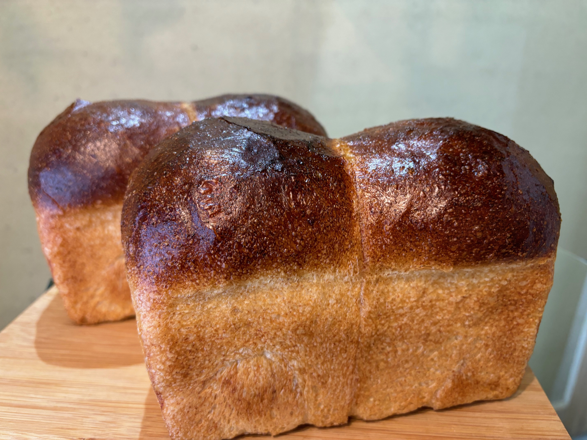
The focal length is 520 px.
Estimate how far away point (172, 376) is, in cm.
23.0
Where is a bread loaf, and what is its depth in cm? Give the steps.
Pixel: (101, 179)
Edges: (47, 259), (223, 95)
Size in pixels = sqrt((223 - 47)^2 + (259 - 95)^2) = 241 px
Real size: about 14.5 cm
Depth = focal length * real size / size in pixels = 520 * 14.5 / 241 = 31.3 cm
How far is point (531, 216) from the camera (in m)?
0.240
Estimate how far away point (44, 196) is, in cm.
30.2
